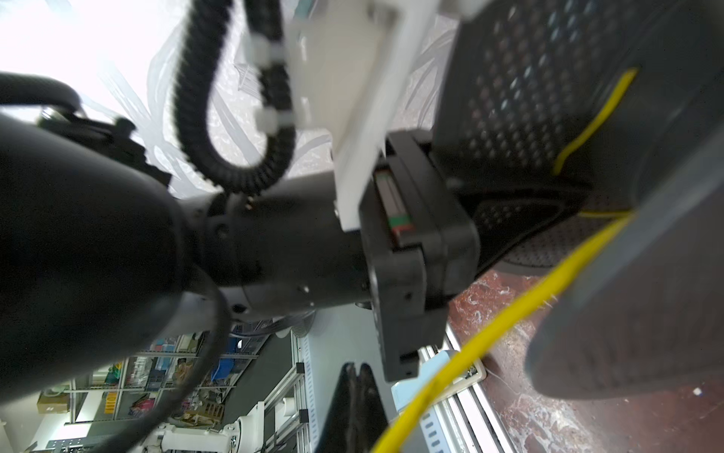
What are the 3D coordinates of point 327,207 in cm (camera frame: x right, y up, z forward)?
(-1.0, 0.7, 9.6)

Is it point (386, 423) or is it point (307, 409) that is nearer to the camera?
point (386, 423)

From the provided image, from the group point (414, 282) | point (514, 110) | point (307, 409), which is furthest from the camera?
point (307, 409)

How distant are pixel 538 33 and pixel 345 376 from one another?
0.379ft

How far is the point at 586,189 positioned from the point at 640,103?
3.2 centimetres

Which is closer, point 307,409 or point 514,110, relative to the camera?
point 514,110

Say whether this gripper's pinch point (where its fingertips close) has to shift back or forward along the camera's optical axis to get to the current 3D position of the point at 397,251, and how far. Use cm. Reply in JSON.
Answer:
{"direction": "back", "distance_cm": 2.8}

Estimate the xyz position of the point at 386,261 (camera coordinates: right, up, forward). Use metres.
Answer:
(0.008, -0.008, 0.065)

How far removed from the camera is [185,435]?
0.771 meters

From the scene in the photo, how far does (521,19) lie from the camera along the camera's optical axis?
7.3 centimetres

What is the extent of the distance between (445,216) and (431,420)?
1.474 feet

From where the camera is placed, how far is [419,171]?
0.089 meters

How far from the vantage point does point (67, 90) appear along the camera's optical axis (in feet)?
0.356

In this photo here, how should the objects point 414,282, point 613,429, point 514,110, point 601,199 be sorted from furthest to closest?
point 613,429
point 601,199
point 514,110
point 414,282

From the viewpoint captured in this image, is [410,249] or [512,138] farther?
[512,138]

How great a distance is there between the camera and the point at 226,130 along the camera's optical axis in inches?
21.94

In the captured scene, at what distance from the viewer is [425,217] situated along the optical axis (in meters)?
0.071

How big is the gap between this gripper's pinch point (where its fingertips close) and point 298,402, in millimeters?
799

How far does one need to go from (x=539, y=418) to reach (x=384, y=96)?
39.4 cm

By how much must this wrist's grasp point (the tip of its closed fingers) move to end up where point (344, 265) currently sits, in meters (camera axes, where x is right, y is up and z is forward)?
(-0.002, 0.037, 0.000)

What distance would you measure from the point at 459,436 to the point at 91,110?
81.4 cm

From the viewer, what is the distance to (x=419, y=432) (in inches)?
16.26

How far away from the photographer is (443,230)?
0.066 metres

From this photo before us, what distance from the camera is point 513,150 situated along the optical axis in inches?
3.88

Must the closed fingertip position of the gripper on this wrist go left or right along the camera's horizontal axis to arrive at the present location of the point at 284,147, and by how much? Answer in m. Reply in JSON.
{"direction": "left", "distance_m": 0.021}

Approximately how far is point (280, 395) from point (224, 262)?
900 mm

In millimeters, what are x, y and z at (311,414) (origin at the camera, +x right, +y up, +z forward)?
(-109, -465, 679)
